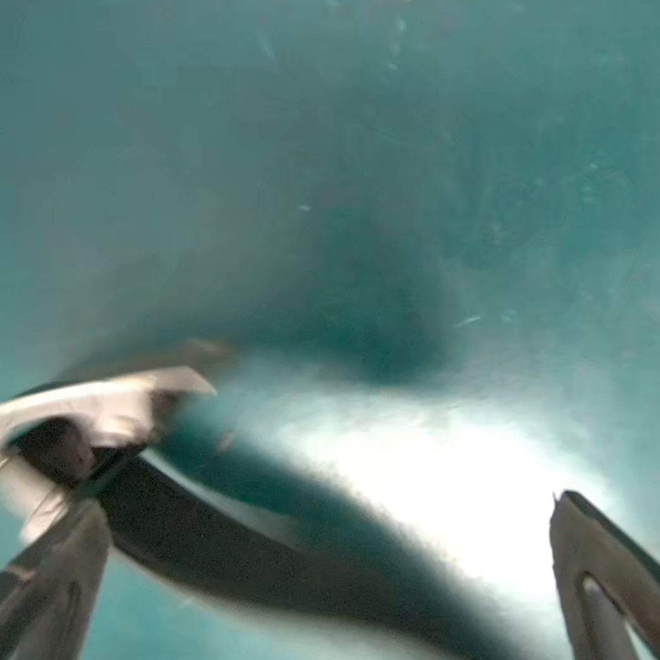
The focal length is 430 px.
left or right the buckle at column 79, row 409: Left.
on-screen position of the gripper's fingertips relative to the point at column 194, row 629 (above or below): Above.
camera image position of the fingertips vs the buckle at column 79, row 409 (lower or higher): Lower.
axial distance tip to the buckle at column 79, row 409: 1.9 inches.
